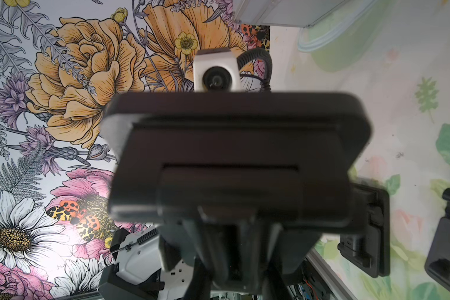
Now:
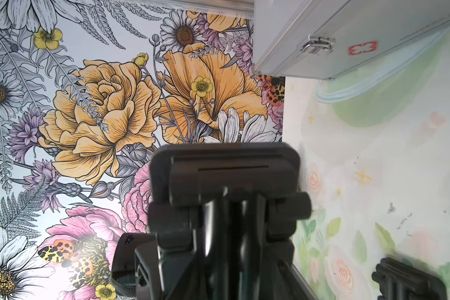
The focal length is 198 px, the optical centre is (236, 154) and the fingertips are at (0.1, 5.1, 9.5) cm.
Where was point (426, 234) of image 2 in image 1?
[378, 157]
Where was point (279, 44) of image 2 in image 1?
out of view
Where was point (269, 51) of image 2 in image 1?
out of view
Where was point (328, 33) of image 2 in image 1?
out of view
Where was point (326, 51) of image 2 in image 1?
out of view
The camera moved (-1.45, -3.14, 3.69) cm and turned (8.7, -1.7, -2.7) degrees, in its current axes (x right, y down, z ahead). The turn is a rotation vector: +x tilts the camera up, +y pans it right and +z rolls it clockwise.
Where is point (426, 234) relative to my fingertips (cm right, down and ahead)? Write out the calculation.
Same point in image 1: (378, 157)
Lens distortion: small, but non-square pixels can throw off triangulation
Estimated depth ≈ 22.6 cm
Right of the camera ≈ 21.9 cm
Down from the camera ≈ 8.6 cm
From the fingertips = (right, down, depth) − fingertips = (21.9, 8.6, 22.6) − (0.1, 5.1, 9.5) = (21.8, 3.5, 13.1) cm
Between the fingers? no
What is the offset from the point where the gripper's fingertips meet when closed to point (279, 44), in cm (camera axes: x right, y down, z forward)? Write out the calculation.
Same point in image 1: out of view, so can't triangulate
Estimated depth ≈ 25.1 cm
Right of the camera ≈ 5.5 cm
Down from the camera ≈ -13.0 cm
From the fingertips = (right, down, depth) − fingertips = (5.5, -13.0, 25.1) − (0.1, 5.1, 9.5) = (5.4, -18.1, 15.6) cm
Between the fingers? no
